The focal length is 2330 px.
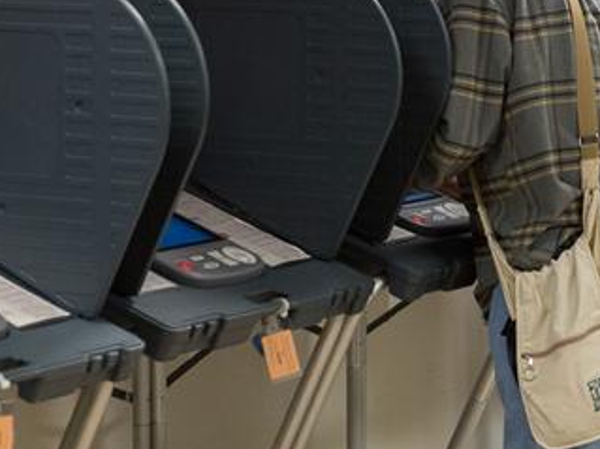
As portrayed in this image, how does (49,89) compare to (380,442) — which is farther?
(380,442)

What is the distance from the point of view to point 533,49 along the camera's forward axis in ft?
11.3

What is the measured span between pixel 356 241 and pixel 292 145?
20 centimetres

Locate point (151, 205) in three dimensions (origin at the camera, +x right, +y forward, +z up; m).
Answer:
(-0.20, 3.17, 0.03)

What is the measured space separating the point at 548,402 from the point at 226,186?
23.9 inches

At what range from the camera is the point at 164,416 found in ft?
12.8

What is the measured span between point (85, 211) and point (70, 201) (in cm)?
3

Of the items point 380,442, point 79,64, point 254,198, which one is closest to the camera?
point 79,64

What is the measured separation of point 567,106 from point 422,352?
1400mm

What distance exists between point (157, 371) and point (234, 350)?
45 cm

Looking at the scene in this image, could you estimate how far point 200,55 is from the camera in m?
3.10

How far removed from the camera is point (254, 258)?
137 inches

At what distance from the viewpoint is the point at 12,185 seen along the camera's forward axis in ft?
10.2

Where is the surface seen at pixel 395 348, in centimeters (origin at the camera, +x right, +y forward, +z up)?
(19, 469, -25)

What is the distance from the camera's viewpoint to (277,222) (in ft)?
11.8

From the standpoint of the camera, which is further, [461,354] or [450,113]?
[461,354]

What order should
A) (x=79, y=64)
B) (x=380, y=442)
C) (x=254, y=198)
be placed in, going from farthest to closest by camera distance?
(x=380, y=442)
(x=254, y=198)
(x=79, y=64)

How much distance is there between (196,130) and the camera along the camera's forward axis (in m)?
3.10

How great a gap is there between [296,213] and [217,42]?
0.30 meters

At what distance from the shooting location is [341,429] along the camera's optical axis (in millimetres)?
4539

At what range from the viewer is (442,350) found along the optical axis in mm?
4847

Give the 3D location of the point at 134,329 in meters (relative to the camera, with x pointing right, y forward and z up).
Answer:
(-0.22, 3.17, -0.14)
